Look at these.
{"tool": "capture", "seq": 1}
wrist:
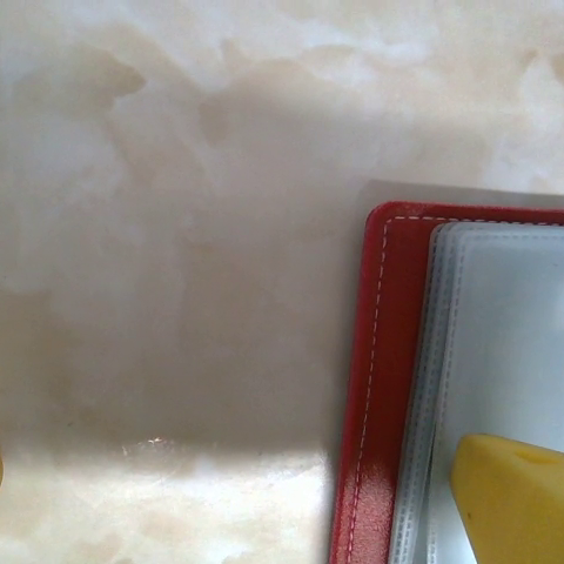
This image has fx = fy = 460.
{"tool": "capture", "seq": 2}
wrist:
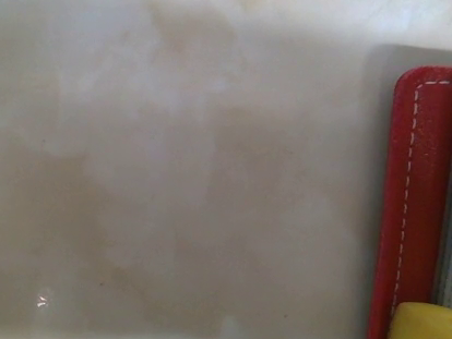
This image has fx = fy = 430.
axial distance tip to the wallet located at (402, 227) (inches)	0.3
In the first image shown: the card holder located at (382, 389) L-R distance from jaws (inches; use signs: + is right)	+1.3
